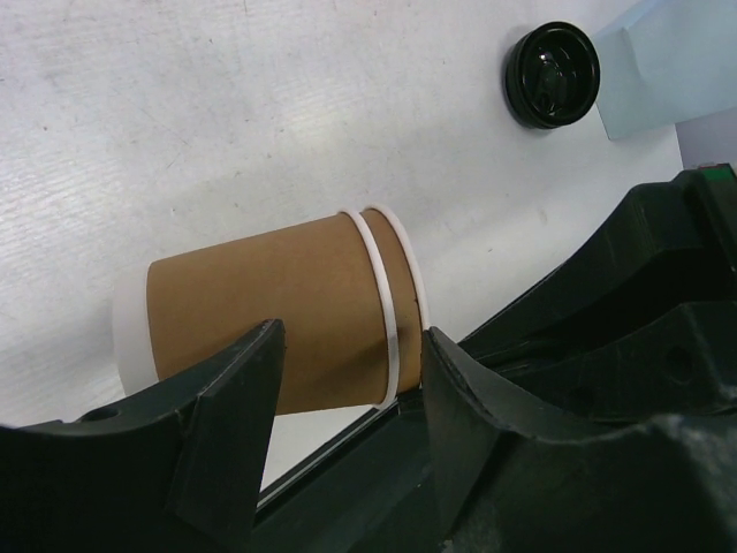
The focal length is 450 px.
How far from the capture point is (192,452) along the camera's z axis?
76mm

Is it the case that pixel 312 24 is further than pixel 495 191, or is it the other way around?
pixel 495 191

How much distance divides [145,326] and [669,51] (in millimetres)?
510

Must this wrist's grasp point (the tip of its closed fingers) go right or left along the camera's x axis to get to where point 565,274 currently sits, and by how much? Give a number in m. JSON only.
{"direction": "right", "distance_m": 0.067}

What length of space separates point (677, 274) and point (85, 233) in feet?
0.851

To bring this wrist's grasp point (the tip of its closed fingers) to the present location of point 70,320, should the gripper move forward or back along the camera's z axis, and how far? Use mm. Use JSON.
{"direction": "forward", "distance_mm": 84}

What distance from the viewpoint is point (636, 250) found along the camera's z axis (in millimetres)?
116

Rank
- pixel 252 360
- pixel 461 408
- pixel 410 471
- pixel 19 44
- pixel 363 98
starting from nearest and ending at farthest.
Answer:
pixel 461 408, pixel 252 360, pixel 19 44, pixel 363 98, pixel 410 471

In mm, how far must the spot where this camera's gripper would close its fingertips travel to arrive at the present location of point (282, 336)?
23

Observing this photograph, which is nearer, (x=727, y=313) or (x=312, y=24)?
(x=727, y=313)

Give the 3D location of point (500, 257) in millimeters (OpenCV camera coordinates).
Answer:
(124, -22, 418)

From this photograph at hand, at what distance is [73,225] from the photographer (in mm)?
233

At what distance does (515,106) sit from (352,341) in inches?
13.50

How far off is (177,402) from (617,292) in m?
0.113

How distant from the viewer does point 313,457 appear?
31.3cm

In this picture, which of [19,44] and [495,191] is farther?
[495,191]

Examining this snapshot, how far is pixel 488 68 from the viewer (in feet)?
1.336

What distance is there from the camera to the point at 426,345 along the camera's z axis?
132 mm

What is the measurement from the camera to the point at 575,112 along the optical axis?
0.419 meters

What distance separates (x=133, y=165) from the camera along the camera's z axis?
0.249 meters

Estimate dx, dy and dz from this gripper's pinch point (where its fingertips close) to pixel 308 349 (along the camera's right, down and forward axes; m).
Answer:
(-0.015, 0.007, 0.009)

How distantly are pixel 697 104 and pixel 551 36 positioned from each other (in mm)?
166

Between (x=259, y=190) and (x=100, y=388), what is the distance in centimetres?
14.6

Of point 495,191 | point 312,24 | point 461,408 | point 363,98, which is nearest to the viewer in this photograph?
point 461,408

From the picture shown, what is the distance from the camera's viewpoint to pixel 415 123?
360 mm

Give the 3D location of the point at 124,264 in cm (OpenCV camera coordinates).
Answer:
(-13.2, -1.0, 24.7)

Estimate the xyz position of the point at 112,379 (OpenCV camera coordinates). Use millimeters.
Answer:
(-138, 53, 244)
